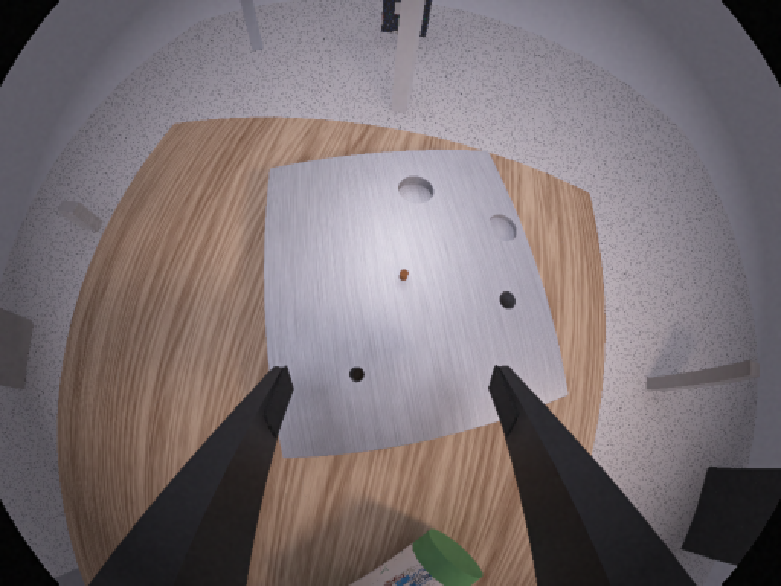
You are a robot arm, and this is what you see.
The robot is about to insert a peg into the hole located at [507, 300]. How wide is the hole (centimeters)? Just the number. 1.3
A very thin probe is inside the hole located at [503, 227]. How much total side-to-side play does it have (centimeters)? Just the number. 2.3
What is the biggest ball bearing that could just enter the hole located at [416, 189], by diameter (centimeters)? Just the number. 2.7
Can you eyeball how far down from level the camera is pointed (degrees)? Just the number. 72
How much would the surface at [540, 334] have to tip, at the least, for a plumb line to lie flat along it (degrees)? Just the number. 90
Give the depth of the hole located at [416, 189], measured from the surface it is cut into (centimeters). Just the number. 0.9
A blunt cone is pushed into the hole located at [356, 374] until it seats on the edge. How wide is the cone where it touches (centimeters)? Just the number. 0.9
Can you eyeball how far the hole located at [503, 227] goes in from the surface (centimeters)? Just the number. 0.5
